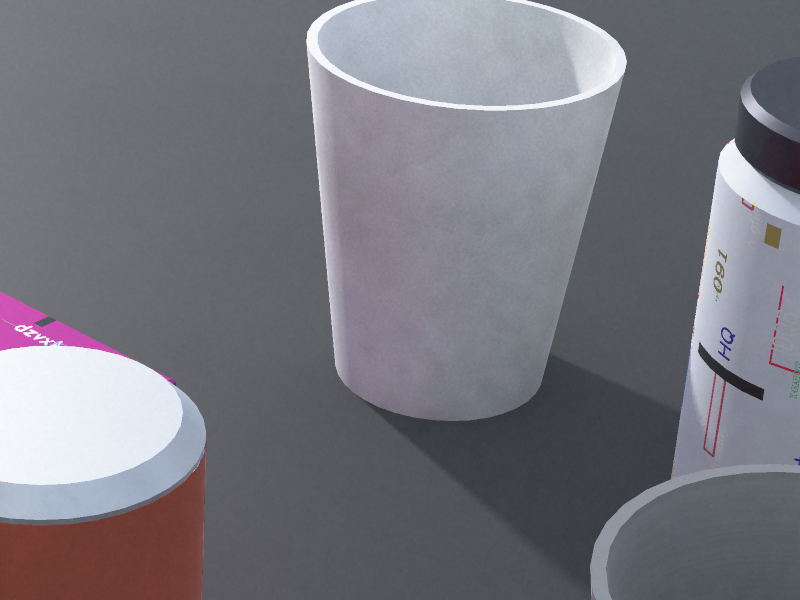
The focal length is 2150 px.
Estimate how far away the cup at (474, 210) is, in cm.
60.8
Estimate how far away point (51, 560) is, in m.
0.34
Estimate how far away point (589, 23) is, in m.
0.63
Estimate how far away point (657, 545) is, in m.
0.43
